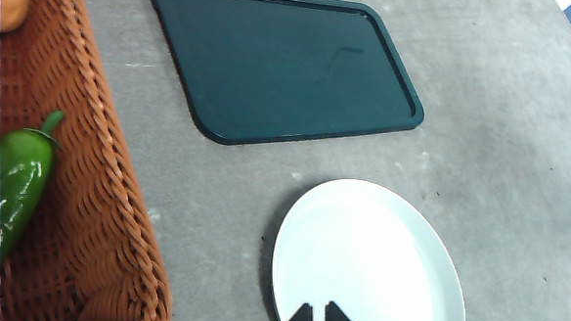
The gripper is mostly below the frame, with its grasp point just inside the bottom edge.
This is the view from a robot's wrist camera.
From the fingertips, the distance to the plate at pixel x=355, y=248 comes to 25.0 cm.
The gap between the jaw tips and the dark green tray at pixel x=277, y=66 is about 33.2 cm.
Depth-wise, along the approach, the green pepper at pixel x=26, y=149 lies in front of the fingers by 12.2 cm.
